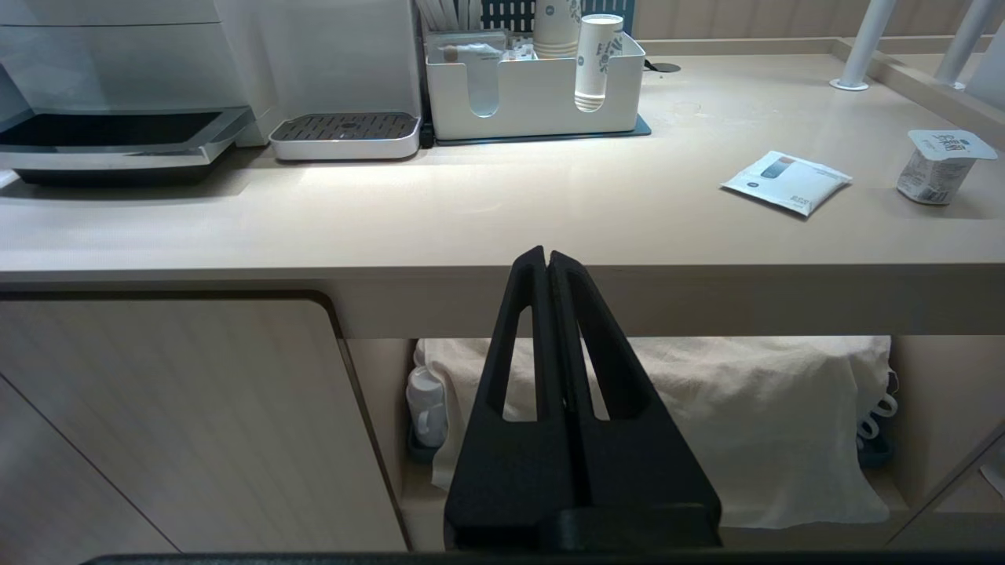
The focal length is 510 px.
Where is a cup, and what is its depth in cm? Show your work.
Location: (938, 167)
Edges: (938, 205), (956, 130)
Size in the image = √((956 − 938)² + (205 − 130)²) = 77 px
Physical size ≈ 7.9 cm
Distance from the camera = focal length × physical size / size in the image = 510 × 7.9 / 77 = 52.3 cm
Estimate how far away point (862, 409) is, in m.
0.780
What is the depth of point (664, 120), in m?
0.743
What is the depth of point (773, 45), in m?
0.987
